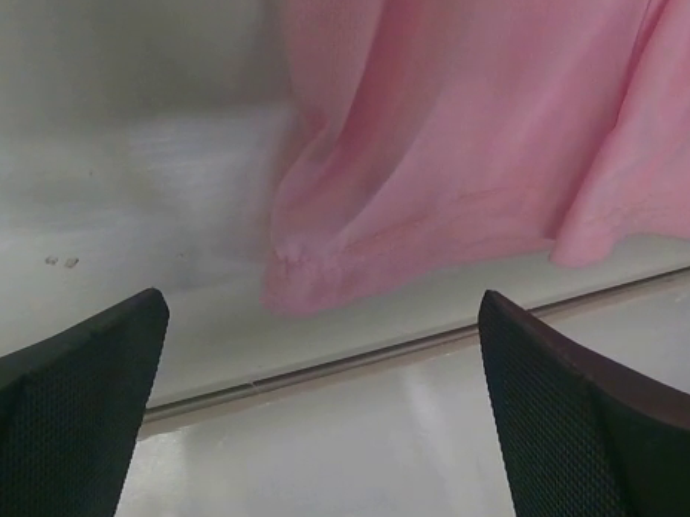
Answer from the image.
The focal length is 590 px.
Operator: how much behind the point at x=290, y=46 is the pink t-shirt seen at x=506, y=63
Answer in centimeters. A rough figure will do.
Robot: 2 centimeters
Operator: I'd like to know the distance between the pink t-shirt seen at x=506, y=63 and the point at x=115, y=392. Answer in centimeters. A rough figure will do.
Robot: 13 centimeters
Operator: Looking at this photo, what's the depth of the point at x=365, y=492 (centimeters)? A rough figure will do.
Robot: 32 centimeters
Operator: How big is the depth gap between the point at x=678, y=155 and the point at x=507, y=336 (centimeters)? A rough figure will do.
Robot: 9 centimeters
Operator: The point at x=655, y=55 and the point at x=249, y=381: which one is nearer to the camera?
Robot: The point at x=655, y=55
